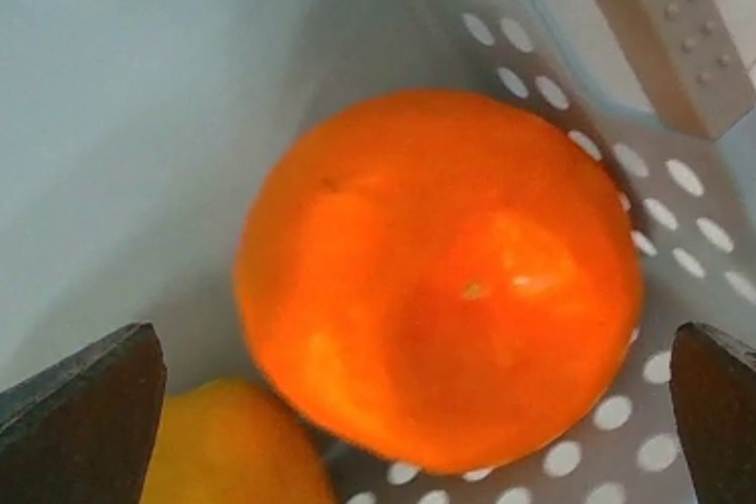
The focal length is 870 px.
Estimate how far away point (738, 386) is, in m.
0.117
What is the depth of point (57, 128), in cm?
17.8
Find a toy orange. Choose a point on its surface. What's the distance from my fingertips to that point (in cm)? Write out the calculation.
Where the fingertips would meet: at (415, 335), depth ≈ 14.9 cm
Toy orange: at (438, 281), depth ≈ 16.0 cm
Ahead = object depth - fingertip depth = 16.0 - 14.9 = 1.1 cm
Right of the fingertips ≈ 0.4 cm
Down from the fingertips ≈ -0.9 cm
Distance = √(ahead² + right² + down²) = √(1.1² + 0.4² + (-0.9)²) = 1.5 cm
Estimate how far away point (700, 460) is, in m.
0.133
